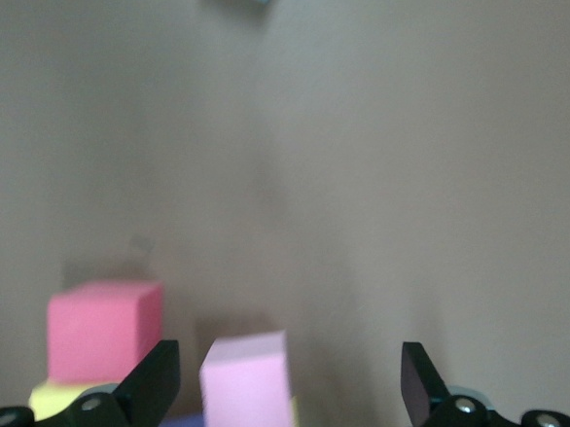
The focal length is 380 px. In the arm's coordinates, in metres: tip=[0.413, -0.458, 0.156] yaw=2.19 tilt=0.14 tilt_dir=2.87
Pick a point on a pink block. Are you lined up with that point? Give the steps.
Pink block: at (104, 324)
Spot straight below the gripper: (281, 292)
Offset right in the picture: about -0.124 m
Offset up in the picture: about -0.006 m
Picture right, in the arm's axes = (cos(yaw), sin(yaw)) = (cos(2.19), sin(2.19)) = (-0.580, 0.814)
Picture up, in the arm's axes = (-sin(yaw), cos(yaw)) = (-0.814, -0.580)
Move = offset right * picture right + offset up * picture up = -0.124 * (-0.580, 0.814) + (-0.006) * (-0.814, -0.580) = (0.077, -0.097) m
Goal = tip + move = (0.413, -0.458) + (0.077, -0.097) = (0.490, -0.555) m
Length of the move = sqrt(0.077^2 + (-0.097)^2) = 0.124 m
Lined up (within 0.02 m)? 0.124 >= 0.02, so no
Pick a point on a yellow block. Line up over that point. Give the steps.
Yellow block: at (51, 397)
Spot straight below the gripper: (281, 292)
Offset right in the picture: about -0.159 m
Offset up in the picture: about -0.054 m
Picture right, in the arm's axes = (cos(yaw), sin(yaw)) = (cos(2.19), sin(2.19)) = (-0.580, 0.814)
Picture up, in the arm's axes = (-sin(yaw), cos(yaw)) = (-0.814, -0.580)
Move = offset right * picture right + offset up * picture up = -0.159 * (-0.580, 0.814) + (-0.054) * (-0.814, -0.580) = (0.136, -0.098) m
Goal = tip + move = (0.413, -0.458) + (0.136, -0.098) = (0.549, -0.556) m
Length of the move = sqrt(0.136^2 + (-0.098)^2) = 0.168 m
Lined up to begin with (within 0.02 m)? 0.168 >= 0.02, so no
